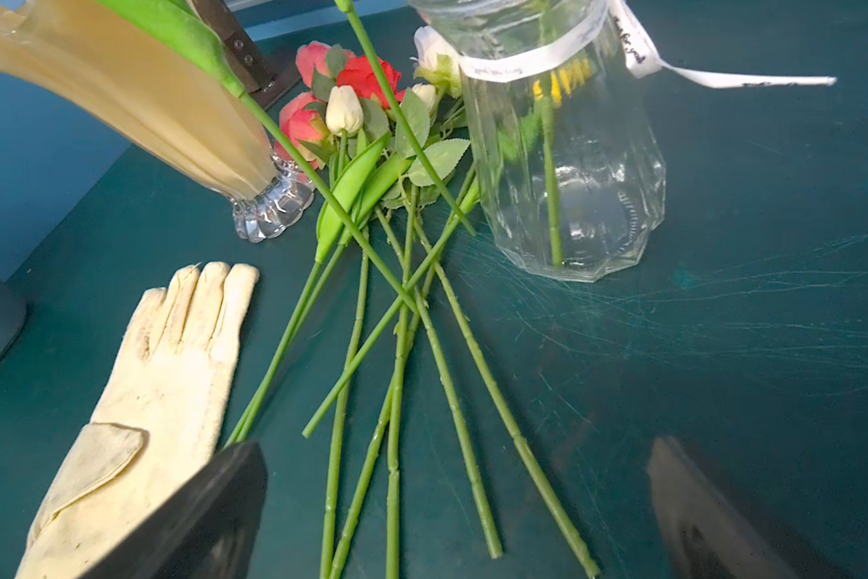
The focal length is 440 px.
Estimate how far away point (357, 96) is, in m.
0.423
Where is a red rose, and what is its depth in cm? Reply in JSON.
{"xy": [354, 76], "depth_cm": 43.0}
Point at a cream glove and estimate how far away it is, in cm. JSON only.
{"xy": [146, 443], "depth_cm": 32.3}
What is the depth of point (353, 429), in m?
0.276
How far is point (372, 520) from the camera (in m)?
0.240
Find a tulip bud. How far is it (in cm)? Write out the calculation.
Pixel: (346, 117)
Edge pixels: (344, 85), (344, 133)
Size in the image = 133 − 85 = 48 px
Real size ≈ 4.3 cm
Depth = focal length × real size / size in the image = 440 × 4.3 / 48 = 39.4 cm
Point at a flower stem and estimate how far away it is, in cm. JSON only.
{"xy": [463, 321], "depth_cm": 28.9}
